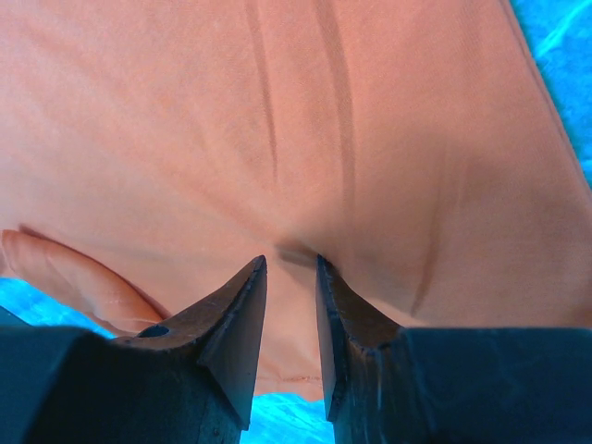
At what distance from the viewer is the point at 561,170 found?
9.3 centimetres

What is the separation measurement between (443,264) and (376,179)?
0.127 ft

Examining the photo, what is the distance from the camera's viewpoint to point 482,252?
0.117 m

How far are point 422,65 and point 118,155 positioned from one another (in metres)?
0.136

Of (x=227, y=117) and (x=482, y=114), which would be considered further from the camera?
(x=227, y=117)

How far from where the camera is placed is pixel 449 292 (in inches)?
5.23

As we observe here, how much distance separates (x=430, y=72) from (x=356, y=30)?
0.022m

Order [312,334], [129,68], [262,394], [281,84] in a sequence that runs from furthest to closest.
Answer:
1. [262,394]
2. [312,334]
3. [129,68]
4. [281,84]

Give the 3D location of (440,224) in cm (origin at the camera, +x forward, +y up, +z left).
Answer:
(11.7, -0.1, -4.4)

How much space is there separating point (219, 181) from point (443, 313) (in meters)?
0.103

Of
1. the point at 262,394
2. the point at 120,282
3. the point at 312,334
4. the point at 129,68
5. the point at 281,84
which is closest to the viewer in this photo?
the point at 281,84

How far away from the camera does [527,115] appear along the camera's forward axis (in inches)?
3.51

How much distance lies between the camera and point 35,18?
0.137m

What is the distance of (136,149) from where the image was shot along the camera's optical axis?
15.8 cm

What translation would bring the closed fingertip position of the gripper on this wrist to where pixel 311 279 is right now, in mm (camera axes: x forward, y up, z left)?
(12, -8, -9)

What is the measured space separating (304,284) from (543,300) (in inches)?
3.58

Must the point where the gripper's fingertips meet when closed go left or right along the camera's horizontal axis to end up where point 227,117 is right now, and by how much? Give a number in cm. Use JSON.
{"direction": "left", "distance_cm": 2.2}

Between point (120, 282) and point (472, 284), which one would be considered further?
point (120, 282)

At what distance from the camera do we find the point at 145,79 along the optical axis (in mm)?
132

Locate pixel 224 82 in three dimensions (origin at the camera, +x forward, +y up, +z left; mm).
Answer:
(120, 45, 26)

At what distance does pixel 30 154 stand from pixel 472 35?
0.220 m

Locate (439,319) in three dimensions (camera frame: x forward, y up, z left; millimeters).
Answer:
(143, -39, -54)

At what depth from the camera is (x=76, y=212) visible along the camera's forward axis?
0.698 ft

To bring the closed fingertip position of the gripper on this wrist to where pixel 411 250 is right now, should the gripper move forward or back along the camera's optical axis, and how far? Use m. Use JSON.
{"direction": "back", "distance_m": 0.021}

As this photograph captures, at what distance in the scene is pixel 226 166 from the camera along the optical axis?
142 mm

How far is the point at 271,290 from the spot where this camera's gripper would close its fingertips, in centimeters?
3.5
